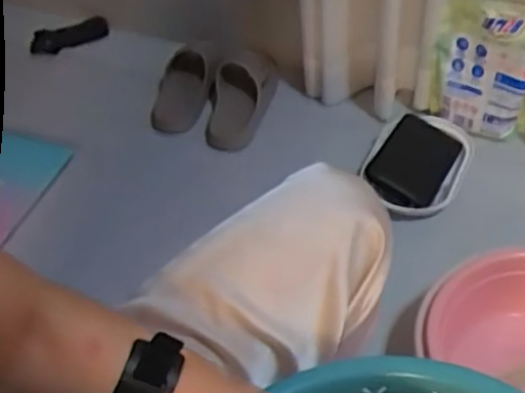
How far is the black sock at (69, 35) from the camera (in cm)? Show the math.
Edges: (29, 46), (109, 27)
Actual size ≈ 18.1 cm
Apparent size = sqrt((109 - 29)^2 + (46 - 27)^2) = 82 px
Focal length ≈ 670 px
Depth = focal length * actual size / apparent size = 670 * 18.1 / 82 = 147.9 cm
